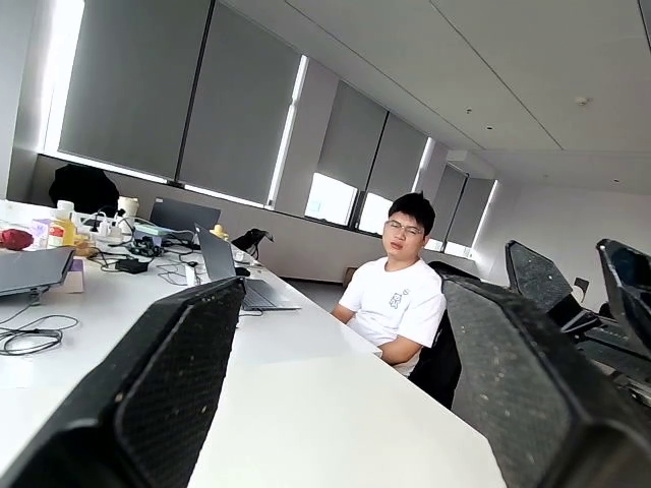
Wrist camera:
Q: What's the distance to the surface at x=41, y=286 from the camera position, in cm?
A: 68
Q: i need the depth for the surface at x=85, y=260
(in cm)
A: 106
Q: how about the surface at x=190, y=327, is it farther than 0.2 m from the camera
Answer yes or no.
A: No.
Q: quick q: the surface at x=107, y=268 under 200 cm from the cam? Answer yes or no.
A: Yes.
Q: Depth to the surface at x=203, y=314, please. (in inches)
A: 3
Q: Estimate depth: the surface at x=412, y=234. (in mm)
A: 1197
